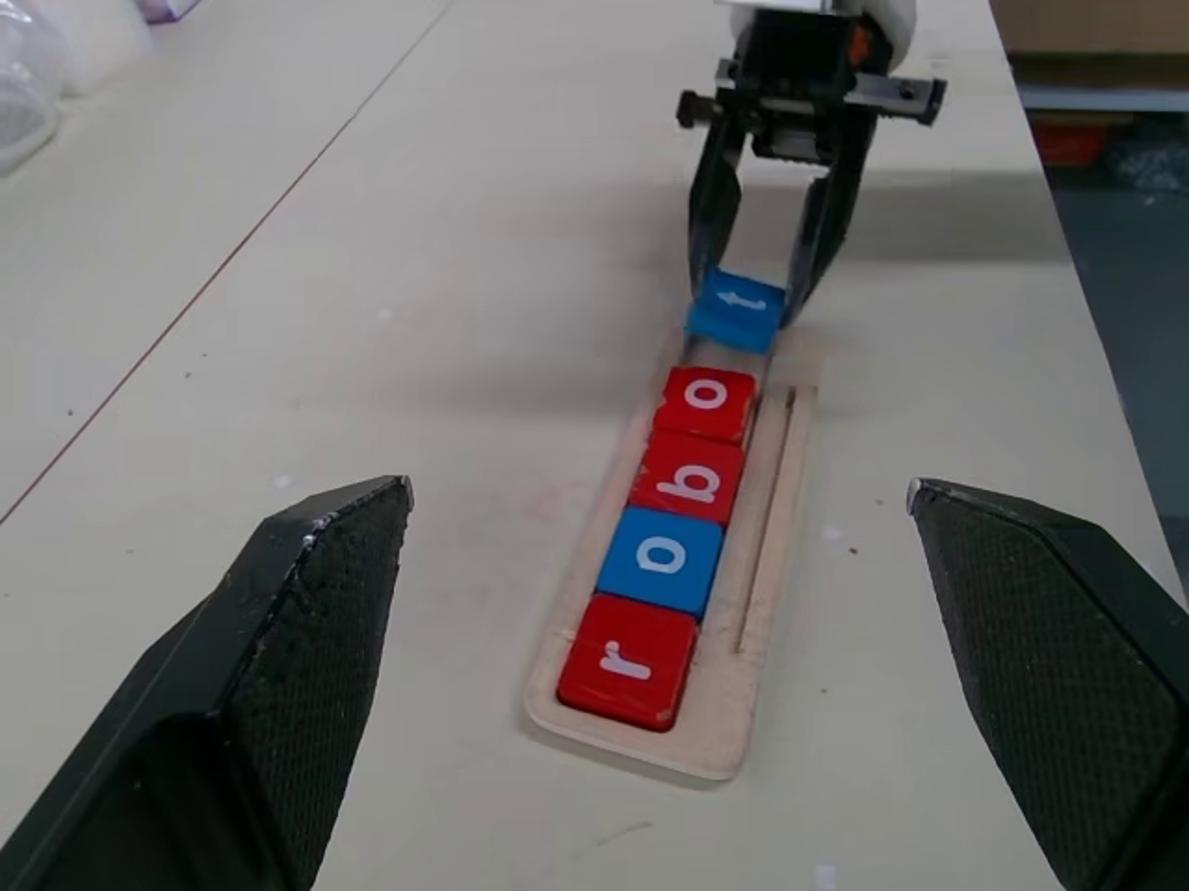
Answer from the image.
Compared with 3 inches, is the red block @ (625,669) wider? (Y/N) N
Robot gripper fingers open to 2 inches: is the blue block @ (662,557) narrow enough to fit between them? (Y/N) Y
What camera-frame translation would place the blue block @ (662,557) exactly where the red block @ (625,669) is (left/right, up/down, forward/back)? Left 0.5 inches, down 1.0 inches, back 0.8 inches
